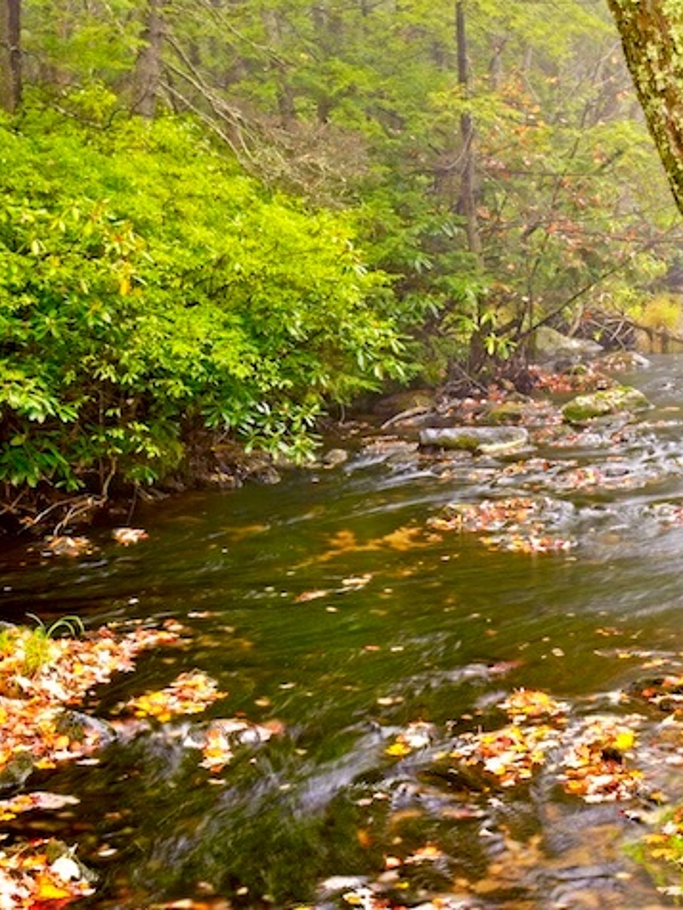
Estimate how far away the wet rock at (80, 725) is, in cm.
593.0
